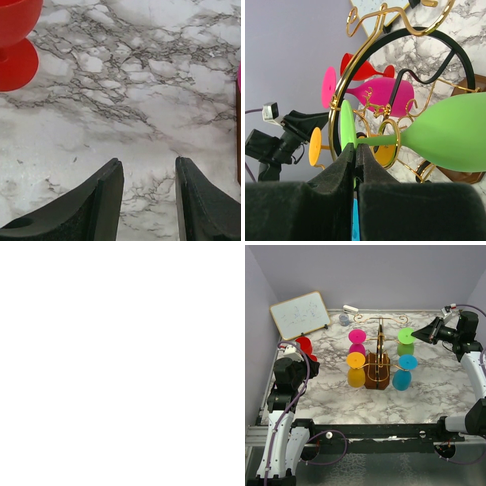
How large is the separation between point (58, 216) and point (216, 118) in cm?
35.9

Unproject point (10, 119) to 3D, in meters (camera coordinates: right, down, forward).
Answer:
(-0.114, -0.001, 0.346)

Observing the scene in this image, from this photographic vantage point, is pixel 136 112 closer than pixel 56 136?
No

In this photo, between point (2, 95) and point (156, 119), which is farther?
point (156, 119)

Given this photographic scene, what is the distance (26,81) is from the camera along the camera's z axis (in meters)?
0.36

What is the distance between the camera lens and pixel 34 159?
340mm

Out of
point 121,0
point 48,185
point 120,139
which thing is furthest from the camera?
point 121,0

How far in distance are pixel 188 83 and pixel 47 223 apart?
0.36 meters

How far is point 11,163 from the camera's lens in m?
0.33

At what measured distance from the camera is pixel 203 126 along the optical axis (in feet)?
1.31

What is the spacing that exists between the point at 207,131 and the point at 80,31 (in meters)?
0.20

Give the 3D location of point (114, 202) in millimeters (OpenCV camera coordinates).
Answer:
(-2, 32, 120)

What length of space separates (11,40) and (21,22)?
24mm

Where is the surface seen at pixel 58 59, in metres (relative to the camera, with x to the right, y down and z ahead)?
(-0.071, -0.071, 0.377)

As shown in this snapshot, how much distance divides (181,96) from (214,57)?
8.6cm

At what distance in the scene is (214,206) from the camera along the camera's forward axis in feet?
0.27

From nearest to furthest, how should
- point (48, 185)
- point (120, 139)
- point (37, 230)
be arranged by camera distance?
point (37, 230), point (48, 185), point (120, 139)

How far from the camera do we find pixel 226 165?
39.4 cm

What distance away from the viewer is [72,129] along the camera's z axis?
0.36m

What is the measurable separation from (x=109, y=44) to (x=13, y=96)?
0.433 feet

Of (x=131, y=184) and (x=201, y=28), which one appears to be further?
(x=201, y=28)

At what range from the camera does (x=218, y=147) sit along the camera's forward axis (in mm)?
397

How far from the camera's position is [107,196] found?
0.345 feet
